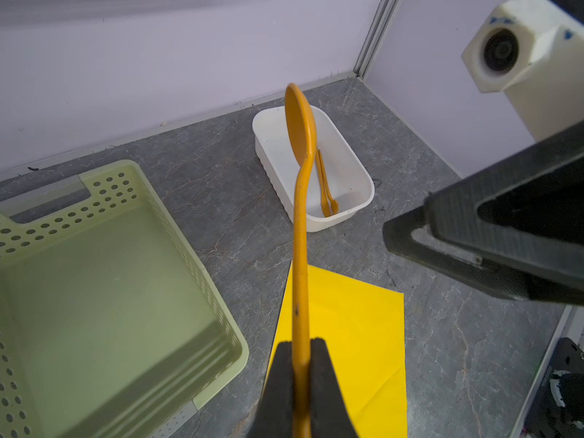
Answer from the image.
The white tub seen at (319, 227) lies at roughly 41.9 centimetres from the camera.
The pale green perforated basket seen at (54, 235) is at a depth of 34.2 centimetres.
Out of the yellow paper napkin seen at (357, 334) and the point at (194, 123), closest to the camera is the yellow paper napkin seen at (357, 334).
